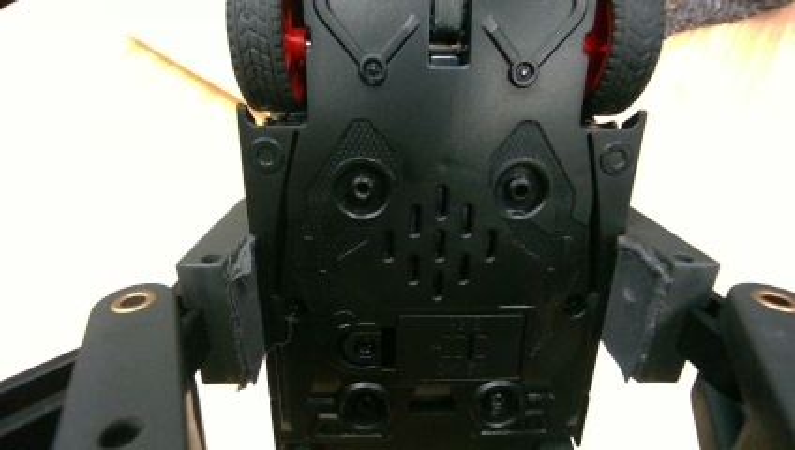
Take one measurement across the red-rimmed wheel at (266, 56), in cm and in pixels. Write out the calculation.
Actual span ≈ 1.3 cm
Edge pixels: (231, 56), (304, 56)
Span in the image = 304 - 231 = 73 px
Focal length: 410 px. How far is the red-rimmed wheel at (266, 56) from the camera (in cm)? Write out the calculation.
Distance from the camera = focal length · actual span / span in the image = 410 · 1.3 / 73 = 7.3 cm
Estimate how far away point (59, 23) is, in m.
0.318
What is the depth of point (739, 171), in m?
0.201
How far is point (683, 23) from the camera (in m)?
0.256
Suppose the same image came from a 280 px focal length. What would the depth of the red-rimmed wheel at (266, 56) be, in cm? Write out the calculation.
Distance from the camera = focal length · actual span / span in the image = 280 · 1.3 / 73 = 5.0 cm
